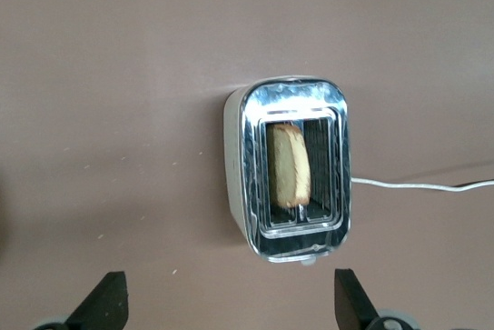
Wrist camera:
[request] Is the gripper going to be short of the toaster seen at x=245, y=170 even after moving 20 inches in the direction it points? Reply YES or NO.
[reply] NO
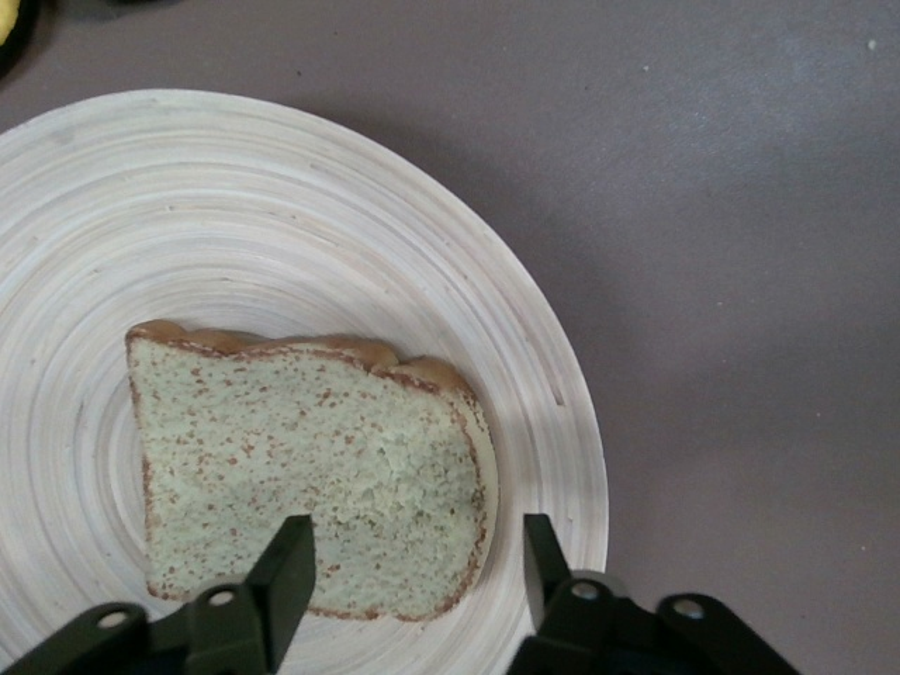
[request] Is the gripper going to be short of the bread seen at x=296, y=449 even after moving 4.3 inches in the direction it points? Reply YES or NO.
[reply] NO
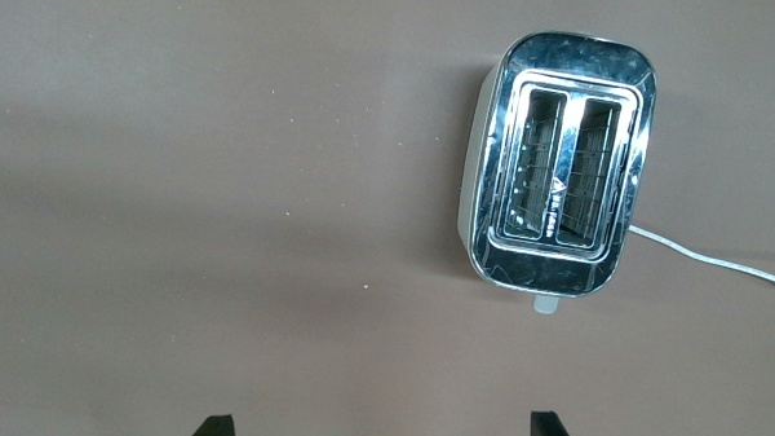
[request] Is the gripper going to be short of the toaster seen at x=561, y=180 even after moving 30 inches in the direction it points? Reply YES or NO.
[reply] NO
